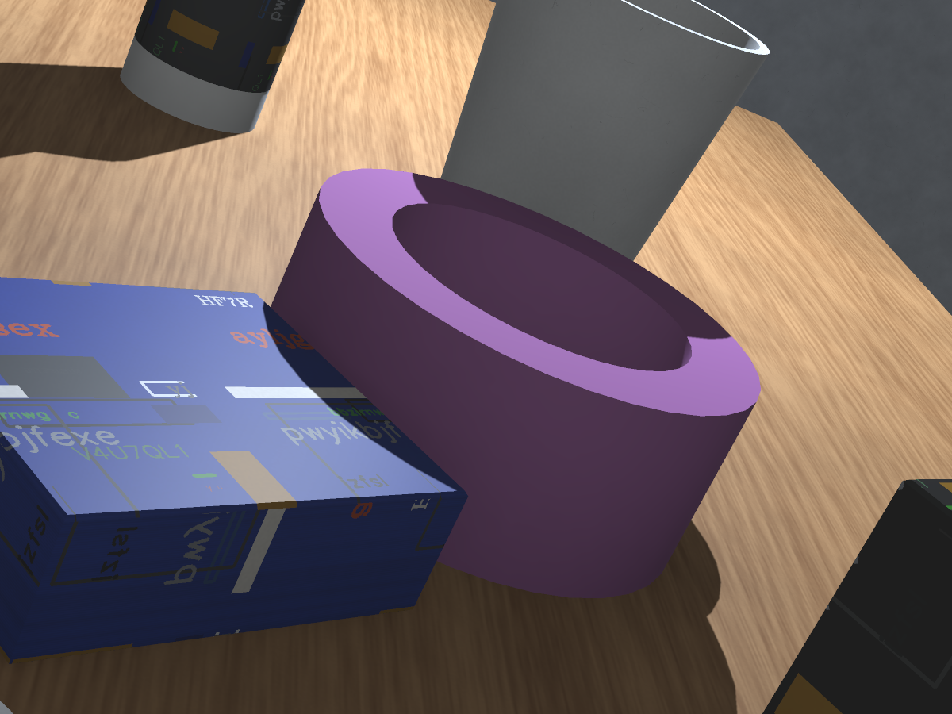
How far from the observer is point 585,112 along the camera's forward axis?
43.3cm

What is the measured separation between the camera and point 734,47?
1.410ft

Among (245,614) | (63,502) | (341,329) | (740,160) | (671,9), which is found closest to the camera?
(63,502)

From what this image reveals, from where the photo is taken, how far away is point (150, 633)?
27.1 cm

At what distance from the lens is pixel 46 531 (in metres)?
0.246

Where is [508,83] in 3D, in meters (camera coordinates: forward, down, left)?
(0.442, -0.074, -0.009)

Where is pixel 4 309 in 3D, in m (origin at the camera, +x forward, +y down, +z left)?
(0.295, -0.009, 0.085)

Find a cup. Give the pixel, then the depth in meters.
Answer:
(599, 109), 0.432 meters

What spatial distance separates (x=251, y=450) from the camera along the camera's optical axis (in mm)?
287

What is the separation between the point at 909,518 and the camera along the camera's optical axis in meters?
0.266

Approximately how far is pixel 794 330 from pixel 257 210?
23.2cm

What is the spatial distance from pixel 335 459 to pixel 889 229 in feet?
9.328

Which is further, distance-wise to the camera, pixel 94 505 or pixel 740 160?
pixel 740 160

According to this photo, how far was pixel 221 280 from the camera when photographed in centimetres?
42.7

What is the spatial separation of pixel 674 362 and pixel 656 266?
233mm

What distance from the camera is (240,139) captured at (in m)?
0.541

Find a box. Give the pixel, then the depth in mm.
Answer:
(193,474), 271 mm

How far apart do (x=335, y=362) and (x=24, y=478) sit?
102mm

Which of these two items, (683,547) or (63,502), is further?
(683,547)
